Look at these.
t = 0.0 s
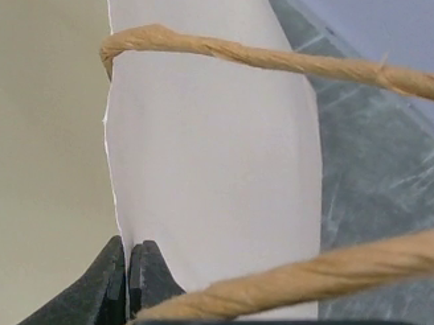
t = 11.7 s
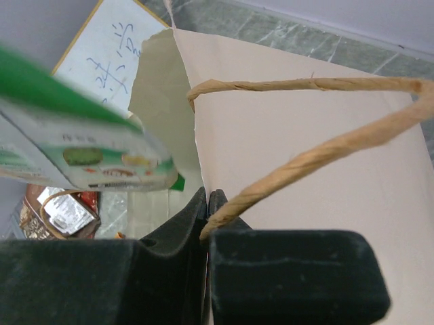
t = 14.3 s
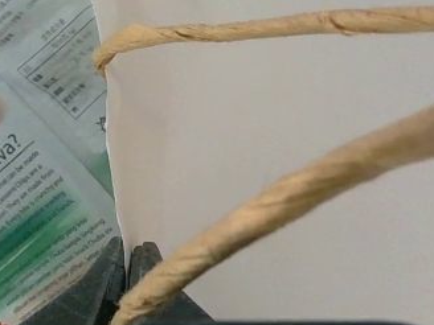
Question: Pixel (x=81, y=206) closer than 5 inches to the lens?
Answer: no

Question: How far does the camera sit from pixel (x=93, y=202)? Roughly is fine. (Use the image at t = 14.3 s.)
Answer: Roughly 10 inches.

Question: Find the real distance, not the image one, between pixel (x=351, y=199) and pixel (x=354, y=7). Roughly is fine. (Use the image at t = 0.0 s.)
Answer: 7 inches

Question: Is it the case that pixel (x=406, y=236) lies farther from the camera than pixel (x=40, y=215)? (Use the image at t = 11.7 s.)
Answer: no

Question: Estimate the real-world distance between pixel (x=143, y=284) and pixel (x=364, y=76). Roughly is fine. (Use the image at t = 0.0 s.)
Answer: Straight line: 18 inches.

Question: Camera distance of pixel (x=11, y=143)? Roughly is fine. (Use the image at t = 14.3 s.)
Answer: 9 inches.

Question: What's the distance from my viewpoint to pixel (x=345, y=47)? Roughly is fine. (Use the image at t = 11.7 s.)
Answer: 17 inches from the camera.

